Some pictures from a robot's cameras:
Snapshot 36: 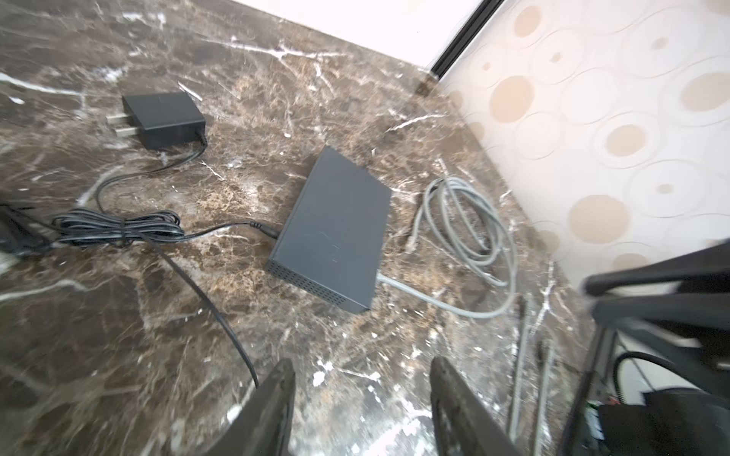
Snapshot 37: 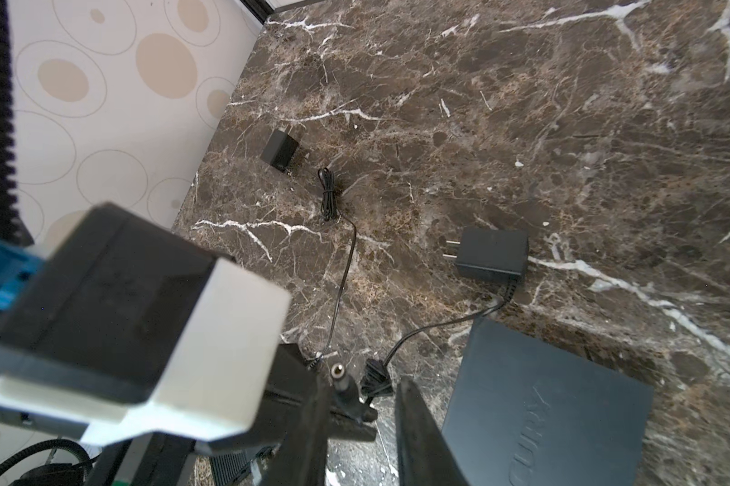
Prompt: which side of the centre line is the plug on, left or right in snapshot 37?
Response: right

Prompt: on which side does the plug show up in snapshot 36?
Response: left

